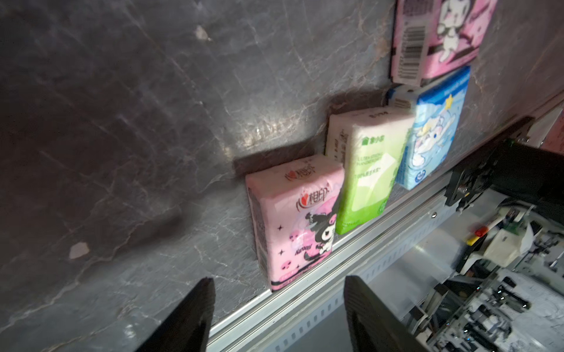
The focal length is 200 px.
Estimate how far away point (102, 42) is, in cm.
6.5
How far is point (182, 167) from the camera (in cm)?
9.4
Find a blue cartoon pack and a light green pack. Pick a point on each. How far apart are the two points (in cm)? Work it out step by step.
Blue cartoon pack: pixel (435, 101), depth ~ 12.7 cm
Light green pack: pixel (367, 137), depth ~ 10.7 cm
Gap across the image ~ 5.8 cm
Depth gap = 12.7 - 10.7 = 2.0 cm
Total distance = sqrt(gap across the image**2 + depth gap**2) = sqrt(5.8**2 + 2.0**2) = 6.1 cm
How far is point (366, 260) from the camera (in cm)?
24.5
